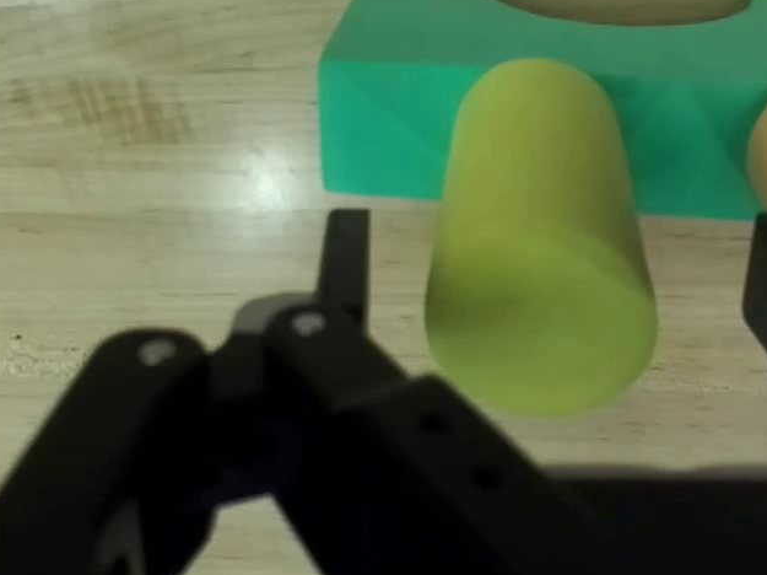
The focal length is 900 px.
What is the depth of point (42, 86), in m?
0.310
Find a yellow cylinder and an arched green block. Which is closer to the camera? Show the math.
Yellow cylinder: at (539, 280), depth ≈ 14.5 cm
Arched green block: at (691, 78), depth ≈ 20.1 cm
Compare the depths: 14.5 < 20.1
Answer: yellow cylinder
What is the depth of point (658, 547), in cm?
8.4
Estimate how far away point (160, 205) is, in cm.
32.6
